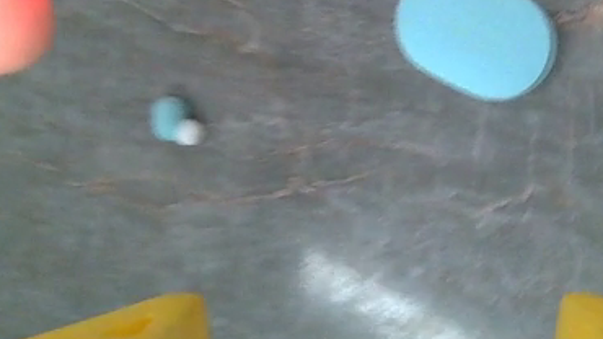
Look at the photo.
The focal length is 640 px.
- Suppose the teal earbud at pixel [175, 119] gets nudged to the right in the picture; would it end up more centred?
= yes
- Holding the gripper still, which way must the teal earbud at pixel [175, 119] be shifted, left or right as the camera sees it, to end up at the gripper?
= right
